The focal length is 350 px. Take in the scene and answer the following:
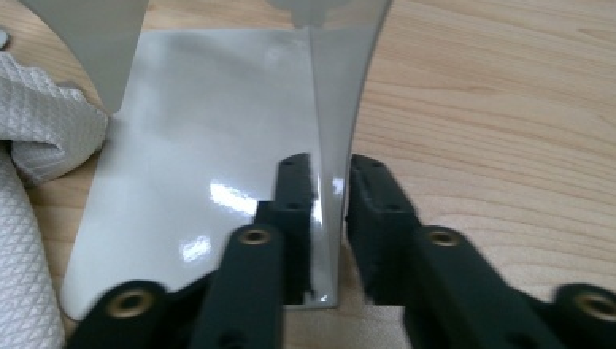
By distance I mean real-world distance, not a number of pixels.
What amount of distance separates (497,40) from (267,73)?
0.118 meters

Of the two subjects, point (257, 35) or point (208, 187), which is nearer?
point (208, 187)

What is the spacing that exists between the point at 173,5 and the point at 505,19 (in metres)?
0.178

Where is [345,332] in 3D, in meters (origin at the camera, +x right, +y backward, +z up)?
(0.011, -0.104, -0.047)

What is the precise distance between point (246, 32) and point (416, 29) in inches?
3.44

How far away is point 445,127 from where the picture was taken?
0.145 m

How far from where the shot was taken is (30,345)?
9.9cm

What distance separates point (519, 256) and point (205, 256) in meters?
0.103

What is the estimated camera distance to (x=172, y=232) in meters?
0.118

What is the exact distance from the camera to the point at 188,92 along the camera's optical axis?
15.1 centimetres

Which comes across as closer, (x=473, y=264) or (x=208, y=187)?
(x=473, y=264)

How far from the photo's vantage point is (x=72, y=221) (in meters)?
0.119

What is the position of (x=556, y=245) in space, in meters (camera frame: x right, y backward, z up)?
(0.085, -0.120, -0.024)

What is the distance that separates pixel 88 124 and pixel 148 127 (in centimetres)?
2.1

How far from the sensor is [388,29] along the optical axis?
7.02 inches

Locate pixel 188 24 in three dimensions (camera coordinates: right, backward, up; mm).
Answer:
(-62, -175, 77)

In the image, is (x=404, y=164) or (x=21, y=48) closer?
(x=404, y=164)

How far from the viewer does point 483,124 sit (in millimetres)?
147

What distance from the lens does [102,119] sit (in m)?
0.135

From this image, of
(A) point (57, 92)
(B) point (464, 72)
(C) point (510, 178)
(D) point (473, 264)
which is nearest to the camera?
(D) point (473, 264)

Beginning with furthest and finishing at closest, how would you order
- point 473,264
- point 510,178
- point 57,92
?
point 510,178 > point 57,92 > point 473,264

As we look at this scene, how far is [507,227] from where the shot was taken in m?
0.123

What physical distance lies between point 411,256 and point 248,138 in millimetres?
88
